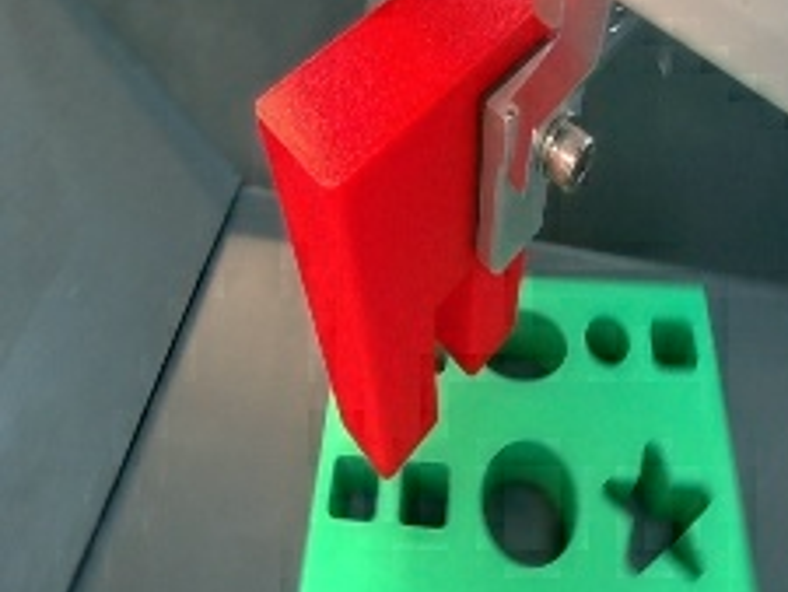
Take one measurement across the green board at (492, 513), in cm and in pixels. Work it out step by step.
Real size ≈ 22.9 cm
Edges: (313, 513), (740, 513)
Apparent size = 740 − 313 = 427 px
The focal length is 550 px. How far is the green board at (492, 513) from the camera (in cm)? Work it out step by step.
Distance = focal length × real size / apparent size = 550 × 22.9 / 427 = 29.5 cm
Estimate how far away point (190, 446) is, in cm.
37.1
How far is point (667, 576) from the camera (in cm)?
27.7
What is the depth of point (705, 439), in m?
0.305
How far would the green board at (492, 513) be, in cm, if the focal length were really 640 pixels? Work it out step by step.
Distance = focal length × real size / apparent size = 640 × 22.9 / 427 = 34.3 cm
